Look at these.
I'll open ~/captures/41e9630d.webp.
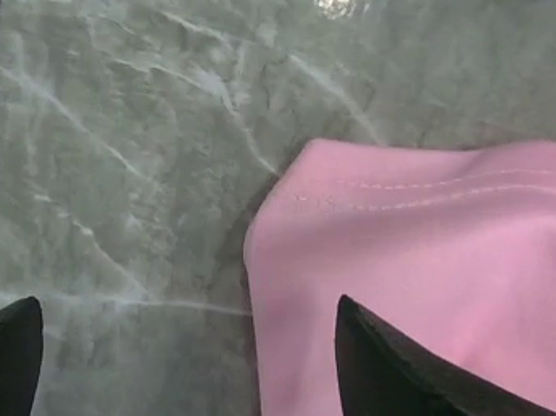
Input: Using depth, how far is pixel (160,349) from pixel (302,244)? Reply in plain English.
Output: Around 63 millimeters, point to point.
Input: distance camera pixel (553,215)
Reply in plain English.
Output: Depth: 169 millimeters.
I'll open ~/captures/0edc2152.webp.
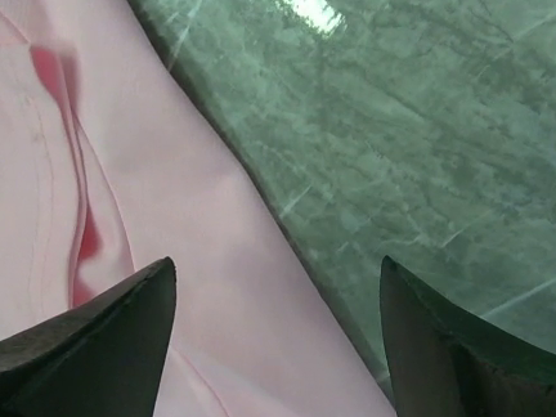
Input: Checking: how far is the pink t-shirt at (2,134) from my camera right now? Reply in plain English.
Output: I'd say 211 millimeters.
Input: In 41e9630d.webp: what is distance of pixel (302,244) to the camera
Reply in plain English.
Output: Roughly 177 millimeters.
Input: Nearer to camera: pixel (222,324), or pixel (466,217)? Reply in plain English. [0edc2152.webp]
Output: Pretty sure it's pixel (466,217).
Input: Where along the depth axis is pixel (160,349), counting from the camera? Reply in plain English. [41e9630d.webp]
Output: Looks like 203 millimeters.
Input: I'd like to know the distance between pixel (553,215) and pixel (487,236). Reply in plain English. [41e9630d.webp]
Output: approx 17 millimeters
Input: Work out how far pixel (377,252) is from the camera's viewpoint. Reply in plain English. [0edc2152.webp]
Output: Around 185 millimeters.
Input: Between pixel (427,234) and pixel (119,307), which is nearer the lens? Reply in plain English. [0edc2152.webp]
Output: Pixel (119,307), I think.
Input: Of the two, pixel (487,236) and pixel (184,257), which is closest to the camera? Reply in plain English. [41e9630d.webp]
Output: Pixel (487,236), it seems.
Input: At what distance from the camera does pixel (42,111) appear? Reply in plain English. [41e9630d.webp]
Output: It's about 177 millimeters away.
